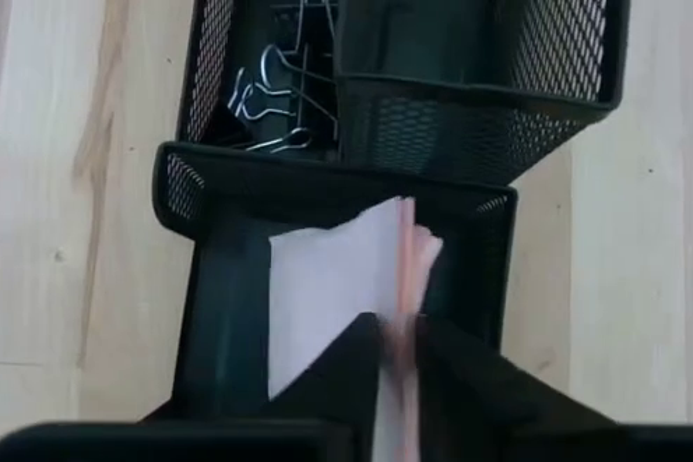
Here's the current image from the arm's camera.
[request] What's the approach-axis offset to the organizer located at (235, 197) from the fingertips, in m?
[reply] 0.063
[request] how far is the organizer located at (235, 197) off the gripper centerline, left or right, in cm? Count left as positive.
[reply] +5.2
